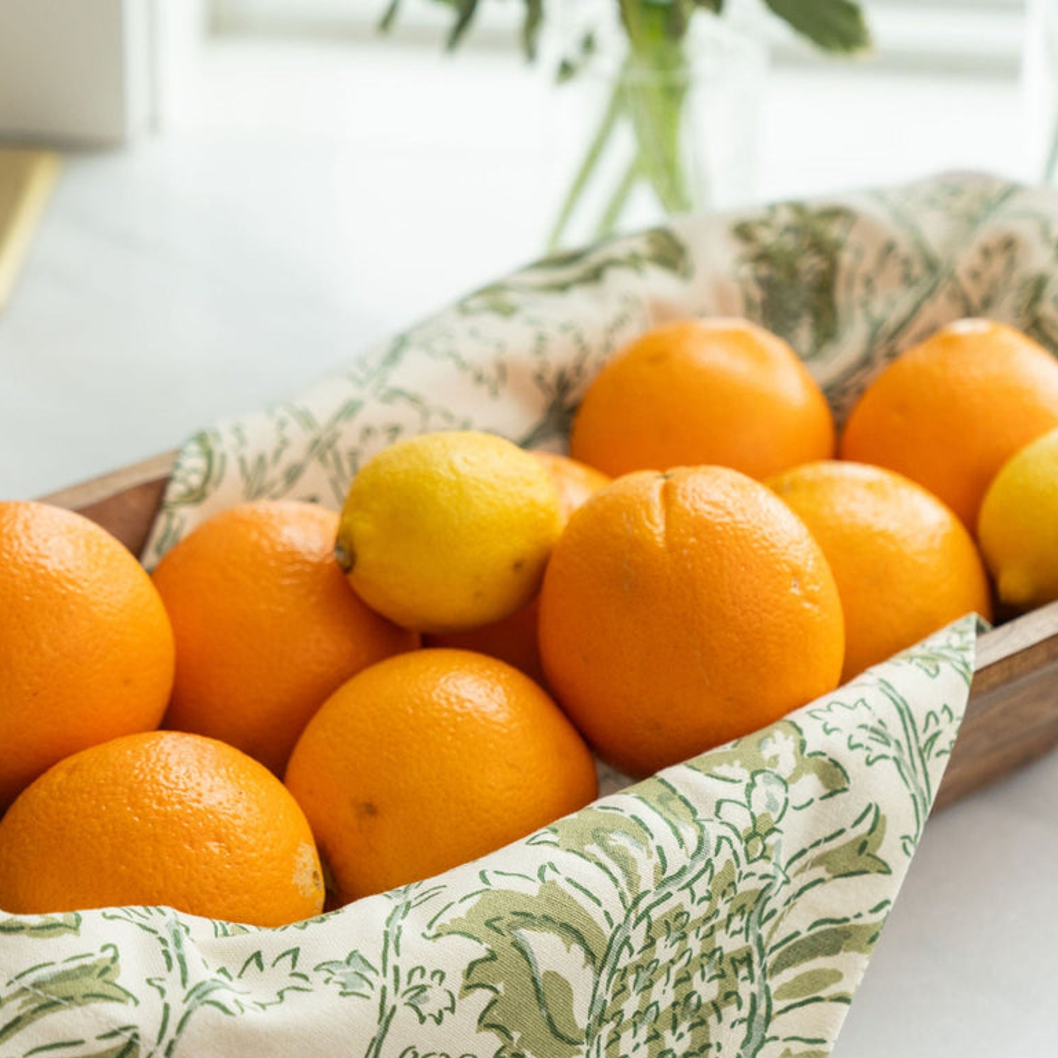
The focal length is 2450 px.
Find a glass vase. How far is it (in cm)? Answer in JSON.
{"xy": [659, 130], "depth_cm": 89.1}
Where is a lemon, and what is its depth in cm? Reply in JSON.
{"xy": [448, 531], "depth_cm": 63.9}
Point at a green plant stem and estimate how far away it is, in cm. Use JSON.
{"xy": [588, 164], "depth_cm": 91.4}
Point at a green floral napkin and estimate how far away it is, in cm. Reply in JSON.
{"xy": [661, 276], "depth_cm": 79.7}
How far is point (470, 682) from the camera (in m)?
0.62
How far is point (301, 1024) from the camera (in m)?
0.56
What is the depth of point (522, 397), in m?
0.77
